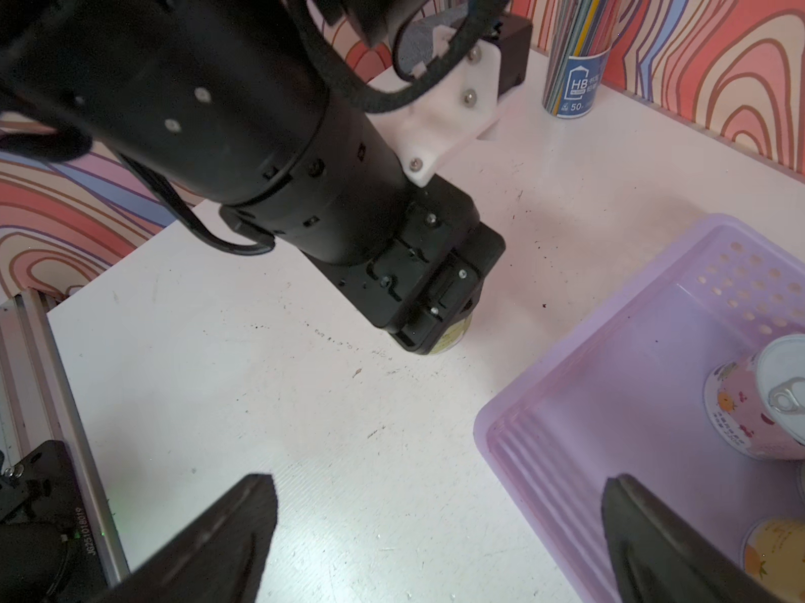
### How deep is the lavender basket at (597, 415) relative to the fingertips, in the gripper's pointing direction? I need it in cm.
Looks like 15.9 cm.

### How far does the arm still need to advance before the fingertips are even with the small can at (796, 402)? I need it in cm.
Still 11.3 cm.

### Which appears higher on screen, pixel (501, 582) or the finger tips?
In the picture, the finger tips appear higher than pixel (501, 582).

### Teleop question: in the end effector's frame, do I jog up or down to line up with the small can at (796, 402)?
For pointing at the small can at (796, 402), the required vertical shift in the gripper's frame is down.

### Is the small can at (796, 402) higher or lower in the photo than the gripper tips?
The small can at (796, 402) is higher in the photo.

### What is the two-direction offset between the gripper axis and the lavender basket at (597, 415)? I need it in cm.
Move the gripper 13.0 cm to the right and 12.4 cm down.

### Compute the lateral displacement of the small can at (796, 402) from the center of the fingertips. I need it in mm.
Approximately 233 mm to the right.

